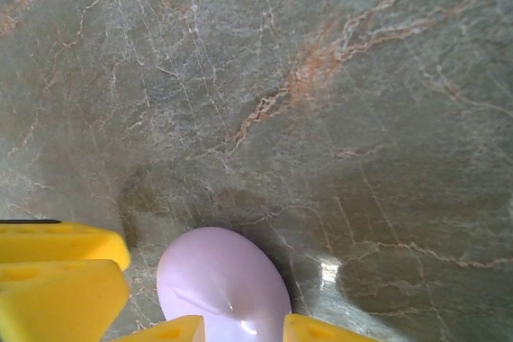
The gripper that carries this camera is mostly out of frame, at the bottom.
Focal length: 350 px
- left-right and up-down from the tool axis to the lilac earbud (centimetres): 0.8 left and 0.8 up
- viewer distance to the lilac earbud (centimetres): 10.1
